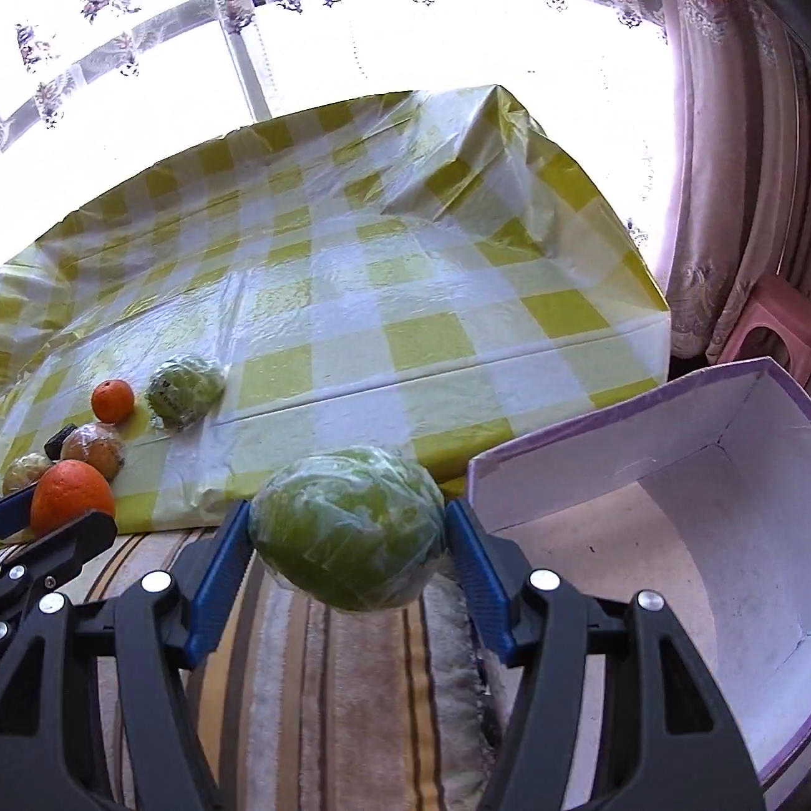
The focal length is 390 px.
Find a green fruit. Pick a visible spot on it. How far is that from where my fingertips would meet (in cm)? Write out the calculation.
Where the fingertips would meet: pixel (355, 516), depth ≈ 12.9 cm
Green fruit: pixel (348, 524), depth ≈ 9.7 cm
Ahead = object depth − fingertip depth = 9.7 − 12.9 = -3.2 cm
Right of the fingertips ≈ -0.2 cm
Down from the fingertips ≈ -0.7 cm
Distance = √(ahead² + right² + down²) = √((-3.2)² + (-0.2)² + (-0.7)²) = 3.3 cm
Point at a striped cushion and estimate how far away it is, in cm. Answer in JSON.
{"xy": [314, 705], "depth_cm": 12.2}
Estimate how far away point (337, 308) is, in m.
0.322
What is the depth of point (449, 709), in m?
0.127
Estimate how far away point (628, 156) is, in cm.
59.2
